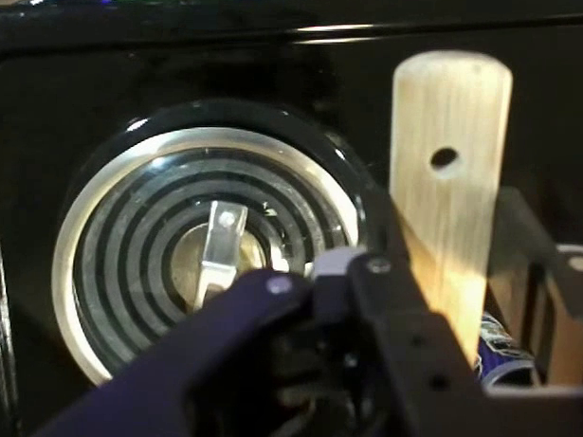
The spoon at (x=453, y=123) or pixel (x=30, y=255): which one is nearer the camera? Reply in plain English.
Checking the spoon at (x=453, y=123) against pixel (x=30, y=255), the one with less depth is the spoon at (x=453, y=123).
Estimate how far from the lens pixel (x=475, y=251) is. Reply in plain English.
Pixel (x=475, y=251) has a depth from the camera of 17 centimetres.
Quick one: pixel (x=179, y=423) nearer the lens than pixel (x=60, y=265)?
Yes.
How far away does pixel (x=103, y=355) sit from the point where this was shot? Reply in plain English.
As far as I can tell, pixel (x=103, y=355) is 40 centimetres from the camera.
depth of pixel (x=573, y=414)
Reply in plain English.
The distance from the camera to pixel (x=573, y=414) is 9 centimetres.
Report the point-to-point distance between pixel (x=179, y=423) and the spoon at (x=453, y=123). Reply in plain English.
Measured point to point, pixel (x=179, y=423) and the spoon at (x=453, y=123) are 10 centimetres apart.
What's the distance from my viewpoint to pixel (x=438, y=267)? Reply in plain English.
Along the camera's viewing axis, pixel (x=438, y=267) is 17 centimetres out.
